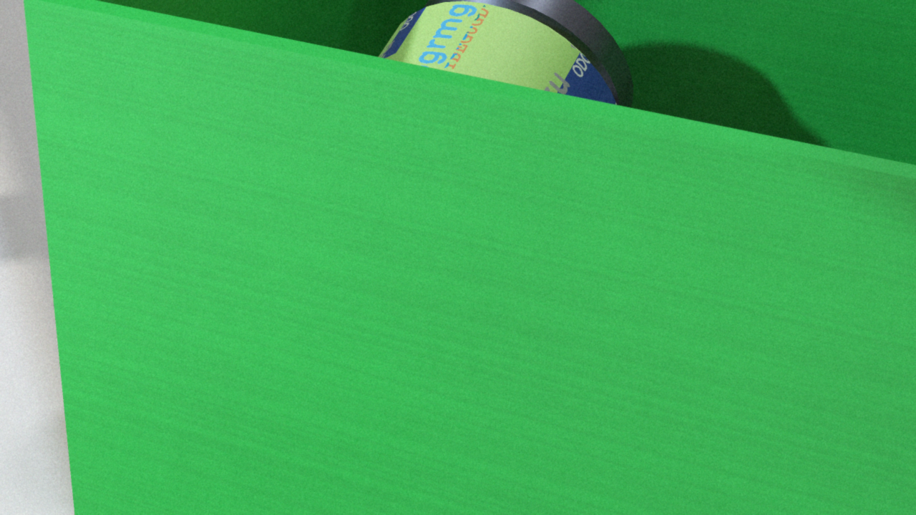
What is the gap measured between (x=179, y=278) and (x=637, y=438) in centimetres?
12.6

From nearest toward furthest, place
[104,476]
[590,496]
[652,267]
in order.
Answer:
[652,267] < [590,496] < [104,476]

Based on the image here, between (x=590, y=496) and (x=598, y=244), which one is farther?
(x=590, y=496)

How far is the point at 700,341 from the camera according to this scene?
0.380 metres

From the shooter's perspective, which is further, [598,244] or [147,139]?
[147,139]

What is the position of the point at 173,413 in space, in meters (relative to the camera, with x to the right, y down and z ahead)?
(-0.077, 0.042, 0.460)

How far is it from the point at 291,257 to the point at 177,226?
1.31 inches

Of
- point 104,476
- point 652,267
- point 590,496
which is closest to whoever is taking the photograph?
point 652,267

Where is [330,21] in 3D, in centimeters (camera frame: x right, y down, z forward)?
(-4.2, -7.8, 56.1)

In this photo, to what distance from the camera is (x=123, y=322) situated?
0.453m

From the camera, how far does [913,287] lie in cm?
35.2

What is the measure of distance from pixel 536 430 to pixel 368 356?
0.046m

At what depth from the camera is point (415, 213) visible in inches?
15.64

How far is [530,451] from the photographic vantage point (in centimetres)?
41.4

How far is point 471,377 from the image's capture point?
0.411 metres

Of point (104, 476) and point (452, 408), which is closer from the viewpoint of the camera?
point (452, 408)

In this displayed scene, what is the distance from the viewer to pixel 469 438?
42.0 centimetres

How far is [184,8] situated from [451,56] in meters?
0.077

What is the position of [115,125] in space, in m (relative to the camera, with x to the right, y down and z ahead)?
(-0.086, -0.033, 0.424)

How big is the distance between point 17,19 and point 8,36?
2.7 cm

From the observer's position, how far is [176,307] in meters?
0.442

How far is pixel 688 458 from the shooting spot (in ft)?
1.296

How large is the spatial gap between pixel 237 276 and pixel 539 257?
85mm
